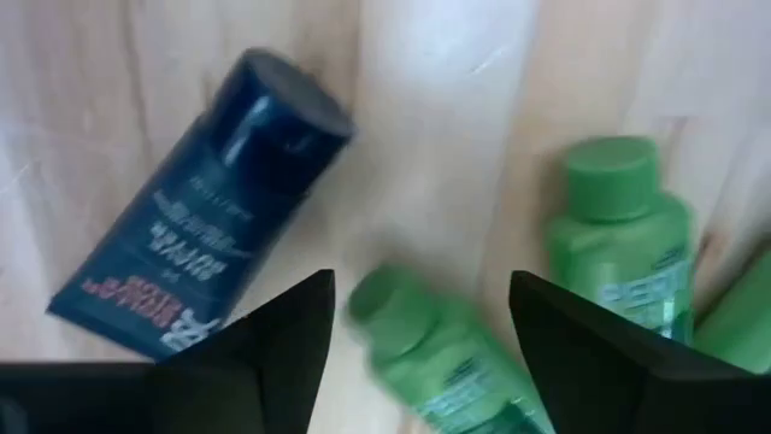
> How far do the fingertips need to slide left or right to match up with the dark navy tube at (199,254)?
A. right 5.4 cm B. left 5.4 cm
B. left 5.4 cm
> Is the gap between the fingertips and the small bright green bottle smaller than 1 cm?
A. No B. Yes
A. No
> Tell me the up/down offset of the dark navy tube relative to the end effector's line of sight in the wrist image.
up 1.6 cm
